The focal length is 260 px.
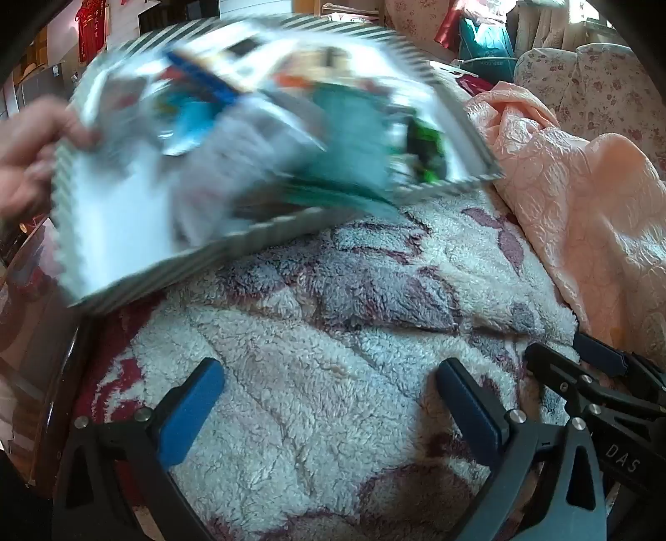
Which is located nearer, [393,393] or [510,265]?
[393,393]

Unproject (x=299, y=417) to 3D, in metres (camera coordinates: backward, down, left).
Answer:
(-0.093, 0.053, 0.012)

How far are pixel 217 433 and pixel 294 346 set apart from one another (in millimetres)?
53

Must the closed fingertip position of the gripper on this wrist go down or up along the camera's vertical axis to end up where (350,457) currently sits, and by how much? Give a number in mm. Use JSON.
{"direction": "down", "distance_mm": 31}

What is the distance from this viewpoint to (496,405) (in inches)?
2.57

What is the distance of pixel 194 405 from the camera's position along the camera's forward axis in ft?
0.248

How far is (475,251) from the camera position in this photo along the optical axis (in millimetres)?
157

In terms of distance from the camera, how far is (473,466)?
0.254 feet

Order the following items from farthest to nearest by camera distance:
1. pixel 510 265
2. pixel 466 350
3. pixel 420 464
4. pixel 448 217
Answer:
pixel 448 217
pixel 510 265
pixel 466 350
pixel 420 464

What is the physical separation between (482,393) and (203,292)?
0.450ft

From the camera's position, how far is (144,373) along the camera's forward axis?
0.339 feet

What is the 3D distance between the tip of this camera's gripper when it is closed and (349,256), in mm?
53

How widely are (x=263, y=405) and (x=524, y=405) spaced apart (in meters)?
0.129

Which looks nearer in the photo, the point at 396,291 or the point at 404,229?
the point at 396,291

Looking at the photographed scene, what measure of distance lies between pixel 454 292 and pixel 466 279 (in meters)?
0.016

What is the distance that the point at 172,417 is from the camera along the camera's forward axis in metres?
0.061

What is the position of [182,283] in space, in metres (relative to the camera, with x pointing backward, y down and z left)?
(-0.131, -0.002, 0.085)

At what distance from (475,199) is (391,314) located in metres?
0.180

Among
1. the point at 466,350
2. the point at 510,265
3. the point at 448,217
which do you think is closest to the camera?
the point at 466,350

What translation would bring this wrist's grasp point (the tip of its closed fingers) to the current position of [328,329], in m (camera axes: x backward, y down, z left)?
(0.014, -0.015, 0.000)

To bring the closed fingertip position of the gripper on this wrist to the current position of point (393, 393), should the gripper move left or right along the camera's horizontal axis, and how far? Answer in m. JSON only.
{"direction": "right", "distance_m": 0.027}

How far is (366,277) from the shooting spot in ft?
0.400

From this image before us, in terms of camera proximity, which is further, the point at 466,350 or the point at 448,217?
the point at 448,217

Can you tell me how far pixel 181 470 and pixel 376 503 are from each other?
0.270 feet

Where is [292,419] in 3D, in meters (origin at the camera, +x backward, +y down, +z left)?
(-0.093, 0.053, 0.015)

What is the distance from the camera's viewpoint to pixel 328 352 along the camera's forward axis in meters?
0.110

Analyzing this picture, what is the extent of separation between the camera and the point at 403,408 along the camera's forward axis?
0.096m
